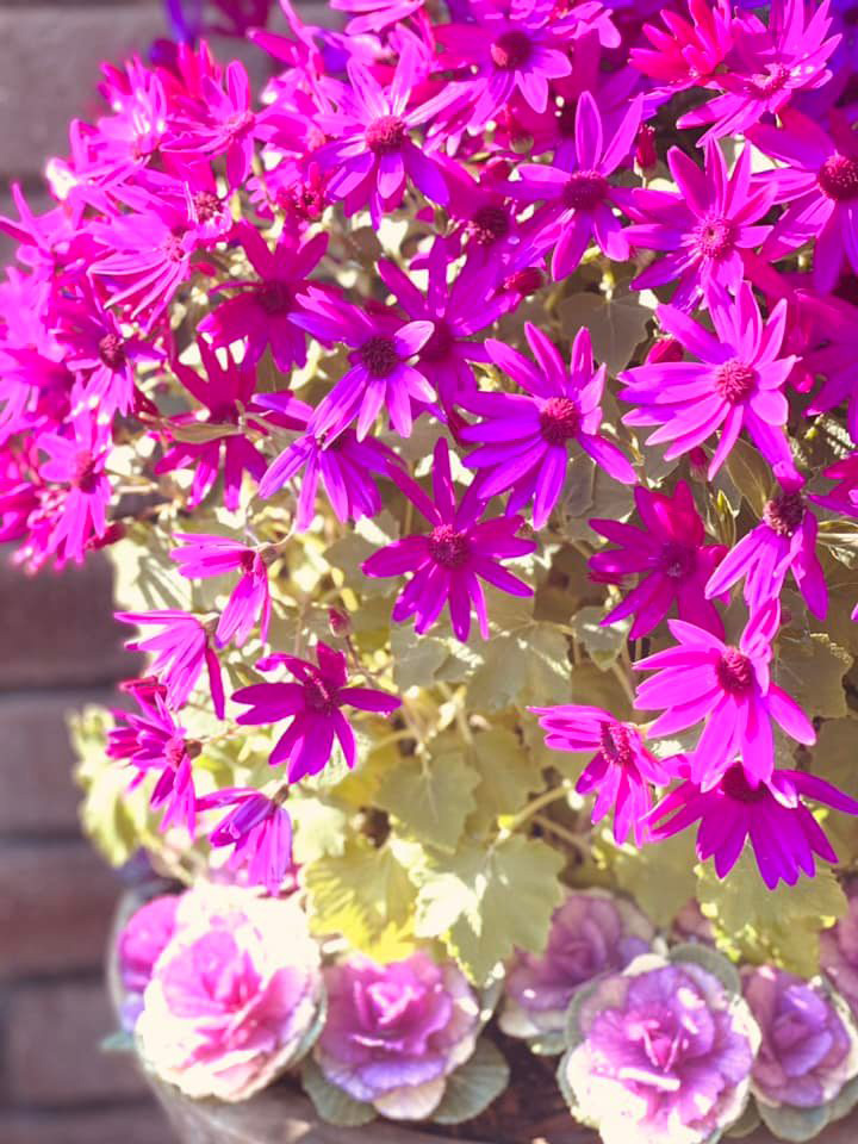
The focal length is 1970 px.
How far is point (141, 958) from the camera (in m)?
0.672
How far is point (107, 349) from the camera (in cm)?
53.1
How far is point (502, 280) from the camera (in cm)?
52.0
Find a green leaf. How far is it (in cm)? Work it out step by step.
Pixel: (489, 901)
Edge pixels: (416, 931), (561, 868)
Apparent size = sqrt((561 - 416)**2 + (931 - 868)**2) = 158 px
Real size ~ 4.8 cm
Distance from the camera = focal length * real size / apparent size = 1970 * 4.8 / 158 = 59.8 cm
